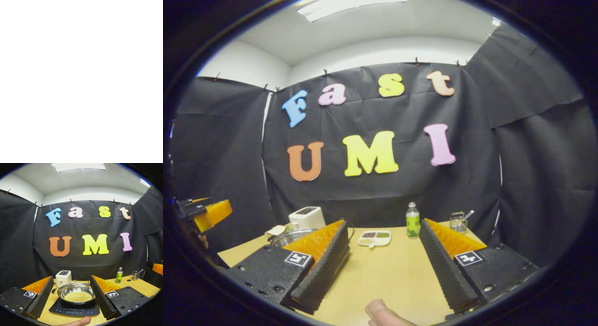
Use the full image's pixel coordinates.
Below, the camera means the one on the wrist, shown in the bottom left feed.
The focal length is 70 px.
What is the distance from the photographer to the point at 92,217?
0.97m

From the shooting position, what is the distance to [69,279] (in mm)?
599

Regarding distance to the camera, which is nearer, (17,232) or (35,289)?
(35,289)

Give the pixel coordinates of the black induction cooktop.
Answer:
[74,310]

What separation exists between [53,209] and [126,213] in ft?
3.93

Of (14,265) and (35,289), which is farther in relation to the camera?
(14,265)

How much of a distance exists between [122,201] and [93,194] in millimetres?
688

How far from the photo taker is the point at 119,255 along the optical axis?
84.8 cm

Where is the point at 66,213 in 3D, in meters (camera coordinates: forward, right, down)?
(0.967, -0.205, -0.517)

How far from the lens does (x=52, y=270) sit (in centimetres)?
83.0

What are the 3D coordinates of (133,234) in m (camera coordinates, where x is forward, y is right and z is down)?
(0.864, 0.772, -0.166)

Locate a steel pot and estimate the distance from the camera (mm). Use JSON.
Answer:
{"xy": [76, 292], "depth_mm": 429}

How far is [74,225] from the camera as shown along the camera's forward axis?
0.95m

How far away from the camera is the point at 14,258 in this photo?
541mm

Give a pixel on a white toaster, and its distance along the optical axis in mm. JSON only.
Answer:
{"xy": [63, 278], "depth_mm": 532}

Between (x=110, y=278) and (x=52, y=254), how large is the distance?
843mm

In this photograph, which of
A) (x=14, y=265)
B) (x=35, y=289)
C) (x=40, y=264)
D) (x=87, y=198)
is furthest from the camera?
(x=87, y=198)

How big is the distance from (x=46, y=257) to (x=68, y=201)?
1052 millimetres

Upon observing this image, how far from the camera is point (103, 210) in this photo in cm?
99.3

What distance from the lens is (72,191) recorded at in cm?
141.2
